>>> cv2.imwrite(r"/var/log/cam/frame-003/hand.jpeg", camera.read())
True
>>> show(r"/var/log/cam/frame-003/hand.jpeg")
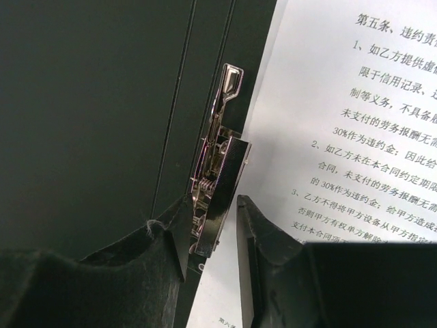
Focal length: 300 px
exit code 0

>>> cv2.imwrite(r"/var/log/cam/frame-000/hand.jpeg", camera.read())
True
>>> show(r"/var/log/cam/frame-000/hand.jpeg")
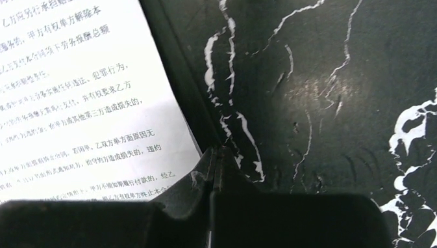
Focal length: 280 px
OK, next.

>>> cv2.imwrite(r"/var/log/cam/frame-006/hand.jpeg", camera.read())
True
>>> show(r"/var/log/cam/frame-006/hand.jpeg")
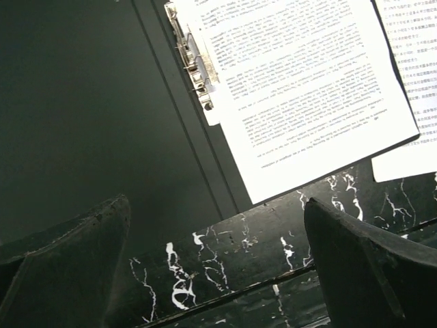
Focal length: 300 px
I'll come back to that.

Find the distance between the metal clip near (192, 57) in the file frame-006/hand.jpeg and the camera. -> 31.8 centimetres.
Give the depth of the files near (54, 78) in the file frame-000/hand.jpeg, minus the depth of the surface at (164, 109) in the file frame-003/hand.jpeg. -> -2.2 centimetres.
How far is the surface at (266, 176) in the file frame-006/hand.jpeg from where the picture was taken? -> 33.5 centimetres.
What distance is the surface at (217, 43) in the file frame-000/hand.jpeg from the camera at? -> 13.2 centimetres.
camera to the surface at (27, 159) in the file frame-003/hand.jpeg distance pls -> 22.9 centimetres.
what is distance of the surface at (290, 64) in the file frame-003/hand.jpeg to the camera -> 13.4 centimetres.
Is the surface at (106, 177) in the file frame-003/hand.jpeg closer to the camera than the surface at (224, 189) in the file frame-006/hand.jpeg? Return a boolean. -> True
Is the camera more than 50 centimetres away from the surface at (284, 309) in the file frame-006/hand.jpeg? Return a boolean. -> False
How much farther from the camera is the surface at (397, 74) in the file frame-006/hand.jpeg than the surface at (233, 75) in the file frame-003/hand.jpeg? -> 19.9 centimetres.
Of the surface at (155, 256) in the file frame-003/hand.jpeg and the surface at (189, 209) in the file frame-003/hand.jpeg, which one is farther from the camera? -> The surface at (189, 209) in the file frame-003/hand.jpeg.
